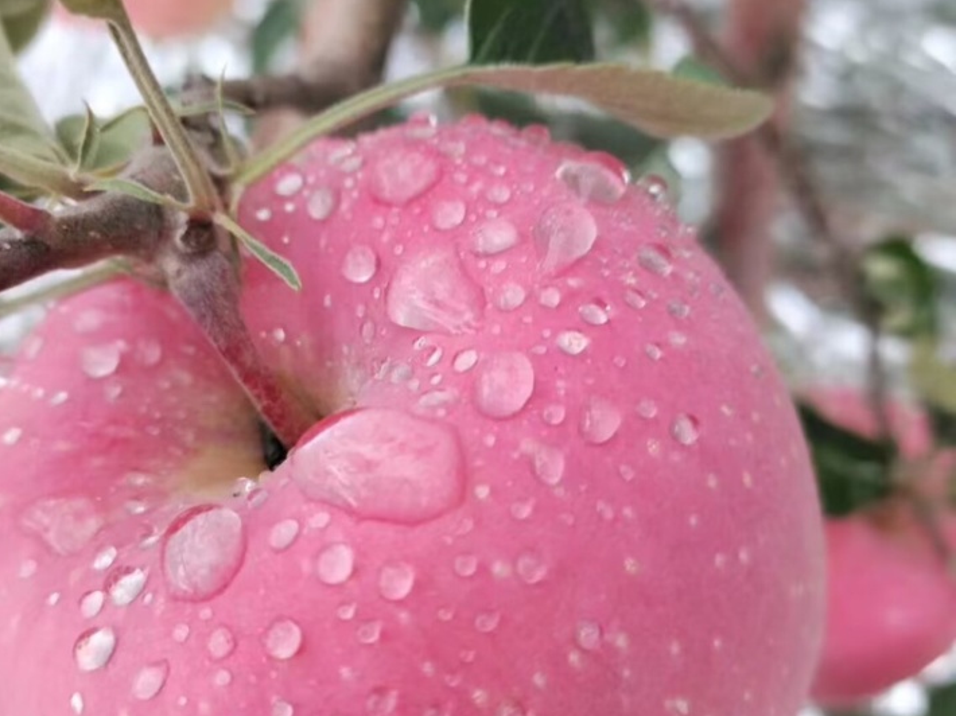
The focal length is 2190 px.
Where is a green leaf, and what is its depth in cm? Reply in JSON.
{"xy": [562, 82], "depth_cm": 21.2}
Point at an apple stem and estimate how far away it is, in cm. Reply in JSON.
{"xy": [226, 326], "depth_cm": 19.4}
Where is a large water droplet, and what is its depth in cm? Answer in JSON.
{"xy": [381, 464], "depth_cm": 18.5}
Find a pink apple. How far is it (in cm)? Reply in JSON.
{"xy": [397, 578], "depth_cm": 18.1}
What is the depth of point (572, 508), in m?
0.184
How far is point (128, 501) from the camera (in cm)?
20.5
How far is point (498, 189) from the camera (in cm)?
20.3
